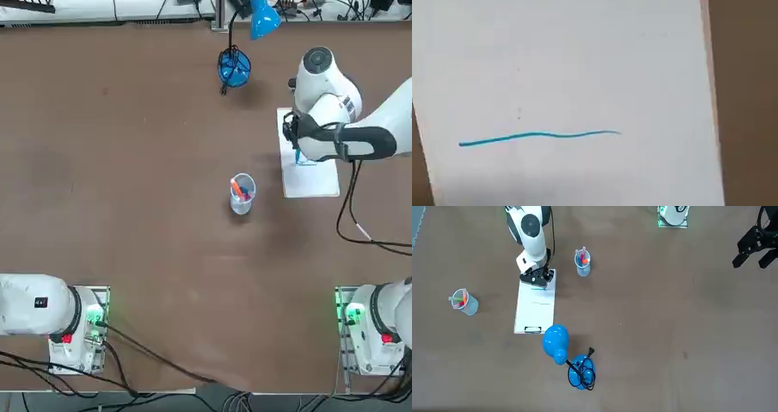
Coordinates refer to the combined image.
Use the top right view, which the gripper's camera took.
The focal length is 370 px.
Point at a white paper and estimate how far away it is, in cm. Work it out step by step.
Pixel: (558, 67)
Edges: (422, 148), (717, 121)
Span in pixels = sqrt((717 - 422)**2 + (148 - 121)**2) = 296 px
Real span ~ 22.1 cm
Distance from the camera = focal length * real span / span in pixels = 370 * 22.1 / 296 = 27.6 cm
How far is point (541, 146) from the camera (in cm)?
26.3
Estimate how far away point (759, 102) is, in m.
0.294
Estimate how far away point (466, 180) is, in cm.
25.7
